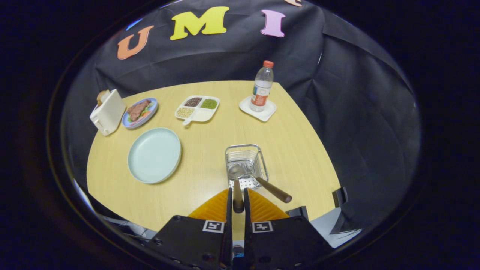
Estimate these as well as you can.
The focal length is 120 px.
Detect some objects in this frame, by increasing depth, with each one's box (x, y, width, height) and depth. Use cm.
1. blue oval plate: [127, 128, 54, 56], 30.6 cm
2. metal wire basket: [225, 144, 44, 46], 31.0 cm
3. clear plastic bottle: [250, 60, 24, 52], 35.4 cm
4. white divided dish: [174, 95, 46, 31], 42.8 cm
5. white divided dish: [239, 96, 38, 26], 49.7 cm

